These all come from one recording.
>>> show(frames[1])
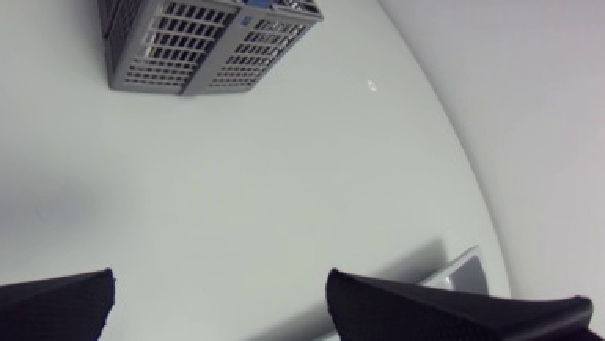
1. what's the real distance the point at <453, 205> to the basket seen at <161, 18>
51.9 centimetres
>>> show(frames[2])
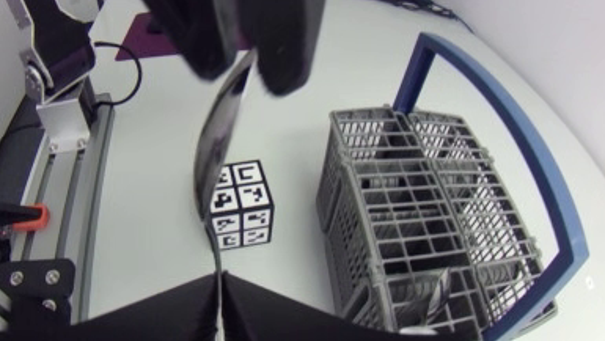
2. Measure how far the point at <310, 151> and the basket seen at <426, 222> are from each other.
22.9 centimetres
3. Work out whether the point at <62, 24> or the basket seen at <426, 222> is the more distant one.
the point at <62, 24>
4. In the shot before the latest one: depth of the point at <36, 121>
20.8 centimetres
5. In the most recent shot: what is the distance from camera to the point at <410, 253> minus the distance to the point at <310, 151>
-21.8 centimetres
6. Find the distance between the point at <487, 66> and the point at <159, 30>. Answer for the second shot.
74.2 centimetres
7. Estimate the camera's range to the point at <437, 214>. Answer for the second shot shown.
25.8 centimetres
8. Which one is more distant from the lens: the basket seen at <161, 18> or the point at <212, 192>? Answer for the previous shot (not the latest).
the point at <212, 192>
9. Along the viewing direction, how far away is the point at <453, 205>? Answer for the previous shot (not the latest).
56.3 centimetres
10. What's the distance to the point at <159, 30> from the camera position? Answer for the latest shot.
66.5 centimetres
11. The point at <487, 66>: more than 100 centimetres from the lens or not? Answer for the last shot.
no
